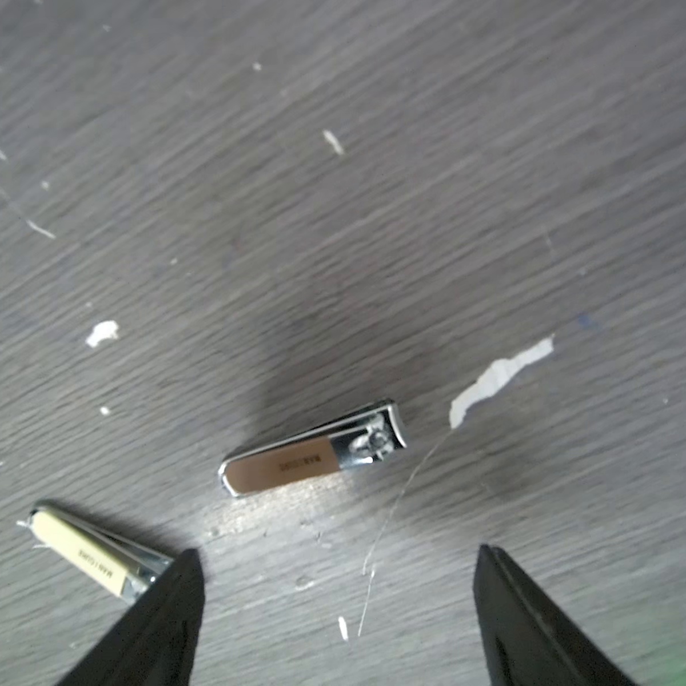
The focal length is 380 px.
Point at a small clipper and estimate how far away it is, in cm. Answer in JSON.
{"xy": [358, 439], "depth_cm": 10.4}
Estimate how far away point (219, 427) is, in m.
0.115
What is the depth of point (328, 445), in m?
0.106
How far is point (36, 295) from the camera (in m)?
0.110
